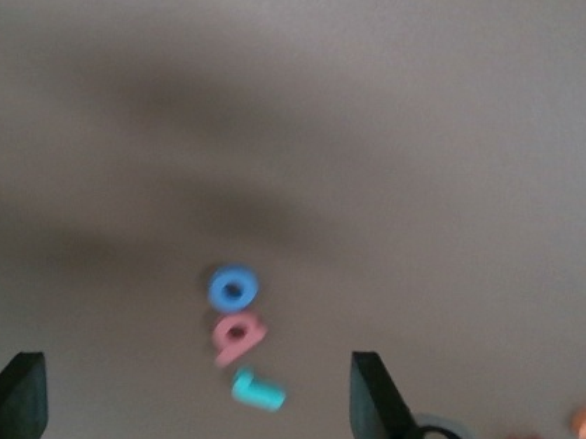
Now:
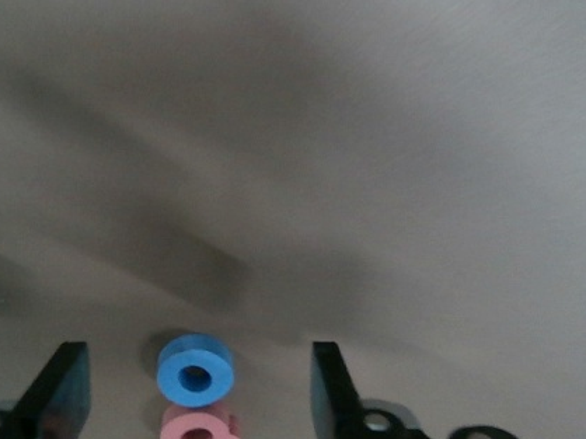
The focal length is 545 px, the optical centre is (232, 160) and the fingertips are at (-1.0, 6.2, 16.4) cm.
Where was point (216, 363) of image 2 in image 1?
[246, 280]
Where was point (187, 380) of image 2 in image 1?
[227, 294]
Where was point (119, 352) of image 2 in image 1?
[184, 281]
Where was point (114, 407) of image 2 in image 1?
[182, 319]
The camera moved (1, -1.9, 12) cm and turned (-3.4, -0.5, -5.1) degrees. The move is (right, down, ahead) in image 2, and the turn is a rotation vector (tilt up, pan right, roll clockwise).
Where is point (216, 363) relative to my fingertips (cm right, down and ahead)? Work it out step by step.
Same point in image 1: (246, 280)
Lens distortion: small
With the camera's turn undone = (246, 280) rotated by (3.4, 0.5, 5.1) degrees = (241, 248)
Disparity in y = 248 - 363 = -115 px
Pixels from centre = 248 - 160 = 88 px
Depth = (focal length · move down - pixels from centre · move ahead) / disparity = (545 · (-1.9) - 88 · 12) / (-115) = (-1035.5 - 1056) / (-115) = -2091.5 / (-115) = 18.2 cm
Right of the camera = (x - centre x) · depth / focal length = (216 - 232) · 18.2 / 545 = -0.5 cm
Down from the camera = (y - centre y) · depth / focal length = (363 - 160) · 18.2 / 545 = 6.8 cm
From the fingertips = (right, down, depth) - fingertips = (-0.5, 6.8, 18.2) - (-1.0, 6.2, 16.4) = (0.5, 0.6, 1.8) cm
Between the fingers? no
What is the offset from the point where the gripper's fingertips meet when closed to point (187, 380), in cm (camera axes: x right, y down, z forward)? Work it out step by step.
Same point in image 1: (227, 294)
Lens distortion: small
With the camera's turn undone = (227, 294) rotated by (3.4, 0.5, 5.1) degrees = (221, 259)
Disparity in y = 259 - 380 = -121 px
Pixels from centre = 259 - 160 = 99 px
Depth = (focal length · move down - pixels from centre · move ahead) / disparity = (545 · (-1.9) - 99 · 12) / (-121) = (-1035.5 - 1188) / (-121) = -2223.5 / (-121) = 18.4 cm
Right of the camera = (x - centre x) · depth / focal length = (187 - 232) · 18.4 / 545 = -1.5 cm
Down from the camera = (y - centre y) · depth / focal length = (380 - 160) · 18.4 / 545 = 7.4 cm
From the fingertips = (right, down, depth) - fingertips = (-1.5, 7.4, 18.4) - (-1.0, 6.2, 16.4) = (-0.5, 1.2, 2.0) cm
Between the fingers? no
